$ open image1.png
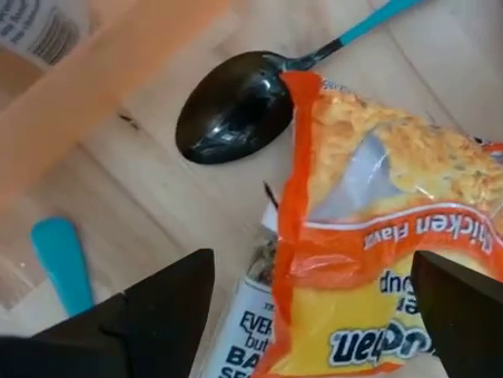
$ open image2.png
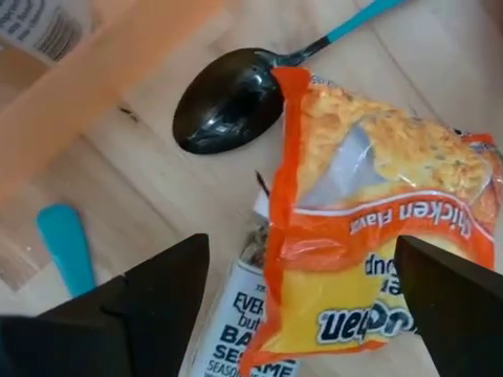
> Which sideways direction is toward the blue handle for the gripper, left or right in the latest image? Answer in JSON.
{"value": "left"}
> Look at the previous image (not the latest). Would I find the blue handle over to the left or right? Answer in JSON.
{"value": "left"}
